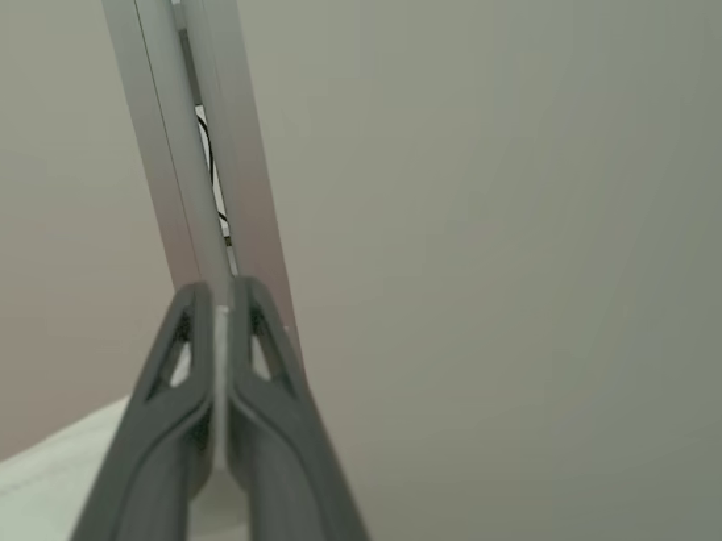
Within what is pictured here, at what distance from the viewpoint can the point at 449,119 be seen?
37.9 centimetres

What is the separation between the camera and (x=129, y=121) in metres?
0.371

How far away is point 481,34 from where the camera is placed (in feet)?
1.186

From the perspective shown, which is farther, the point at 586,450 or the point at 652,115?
the point at 586,450

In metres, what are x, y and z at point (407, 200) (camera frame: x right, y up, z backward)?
(0.027, 0.042, -0.399)

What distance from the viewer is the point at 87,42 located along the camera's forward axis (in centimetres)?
35.1

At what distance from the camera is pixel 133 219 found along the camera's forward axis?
39.5 centimetres

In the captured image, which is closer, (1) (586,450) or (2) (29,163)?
(2) (29,163)

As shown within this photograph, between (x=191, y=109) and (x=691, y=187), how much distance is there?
11.02 inches

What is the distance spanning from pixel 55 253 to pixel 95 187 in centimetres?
5.5

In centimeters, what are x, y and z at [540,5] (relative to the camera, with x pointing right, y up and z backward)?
(9.4, 13.9, -35.6)

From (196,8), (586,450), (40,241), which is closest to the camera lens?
(196,8)

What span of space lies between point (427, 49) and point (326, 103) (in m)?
0.062

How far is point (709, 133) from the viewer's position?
383mm

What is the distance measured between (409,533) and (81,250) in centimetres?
29.8

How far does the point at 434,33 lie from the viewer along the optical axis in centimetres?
36.0

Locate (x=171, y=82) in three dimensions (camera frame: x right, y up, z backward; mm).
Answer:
(-110, 111, -368)

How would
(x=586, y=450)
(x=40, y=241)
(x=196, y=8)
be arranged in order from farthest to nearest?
1. (x=586, y=450)
2. (x=40, y=241)
3. (x=196, y=8)

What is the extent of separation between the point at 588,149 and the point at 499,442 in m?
0.195

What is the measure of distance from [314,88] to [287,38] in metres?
0.032

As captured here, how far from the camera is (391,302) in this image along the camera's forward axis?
0.425 meters

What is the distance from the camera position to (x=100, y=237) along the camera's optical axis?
398 mm

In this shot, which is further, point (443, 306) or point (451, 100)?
point (443, 306)
